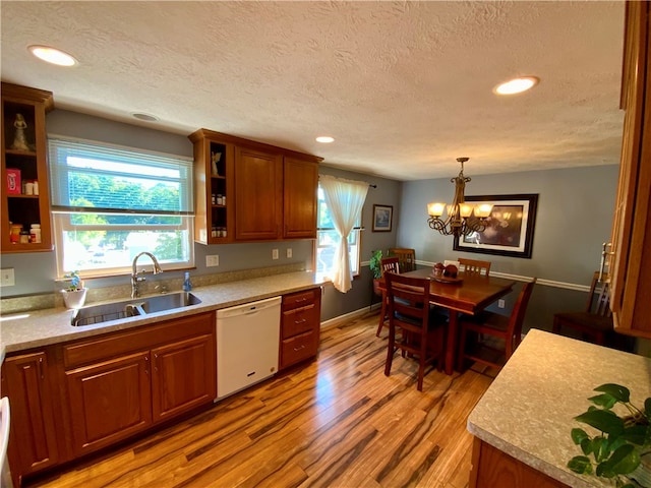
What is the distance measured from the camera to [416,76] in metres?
1.24

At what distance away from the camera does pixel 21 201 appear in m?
1.71

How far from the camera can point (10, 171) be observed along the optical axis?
156 centimetres

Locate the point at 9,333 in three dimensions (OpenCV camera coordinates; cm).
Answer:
(-174, 49, 148)

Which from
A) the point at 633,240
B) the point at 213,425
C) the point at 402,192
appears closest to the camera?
the point at 633,240

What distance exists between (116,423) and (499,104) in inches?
119

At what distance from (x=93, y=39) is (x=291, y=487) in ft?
7.84

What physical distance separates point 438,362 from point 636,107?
2.77 meters

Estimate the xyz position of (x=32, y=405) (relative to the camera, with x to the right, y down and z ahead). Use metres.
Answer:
(-1.60, 0.88, 1.47)

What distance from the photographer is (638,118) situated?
593 millimetres

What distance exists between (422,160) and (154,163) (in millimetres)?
2629

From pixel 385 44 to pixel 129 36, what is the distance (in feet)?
3.16

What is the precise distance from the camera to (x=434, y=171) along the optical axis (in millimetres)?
3707

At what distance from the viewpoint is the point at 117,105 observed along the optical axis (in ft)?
5.62

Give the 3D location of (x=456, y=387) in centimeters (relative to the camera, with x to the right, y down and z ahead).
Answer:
(124, 136, 255)

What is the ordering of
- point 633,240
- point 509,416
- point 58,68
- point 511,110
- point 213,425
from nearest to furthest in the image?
point 633,240 → point 509,416 → point 58,68 → point 511,110 → point 213,425

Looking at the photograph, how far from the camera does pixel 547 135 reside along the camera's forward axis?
2.04 meters

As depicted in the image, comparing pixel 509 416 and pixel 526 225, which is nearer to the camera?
pixel 509 416

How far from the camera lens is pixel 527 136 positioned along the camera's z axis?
6.81 ft

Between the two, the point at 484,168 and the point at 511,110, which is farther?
the point at 484,168

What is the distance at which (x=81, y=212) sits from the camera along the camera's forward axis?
1925 millimetres

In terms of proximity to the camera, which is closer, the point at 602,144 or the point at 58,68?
the point at 58,68

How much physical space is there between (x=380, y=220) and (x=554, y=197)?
2233 millimetres
